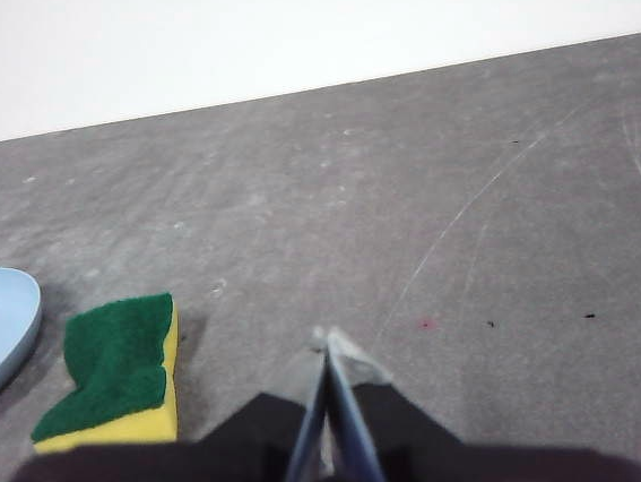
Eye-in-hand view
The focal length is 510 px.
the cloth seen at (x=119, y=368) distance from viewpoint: 0.281 meters
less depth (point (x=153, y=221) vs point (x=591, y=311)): point (x=591, y=311)
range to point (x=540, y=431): 0.232 meters
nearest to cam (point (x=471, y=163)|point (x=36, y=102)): point (x=471, y=163)
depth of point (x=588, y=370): 0.254 meters
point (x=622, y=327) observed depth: 0.272 meters
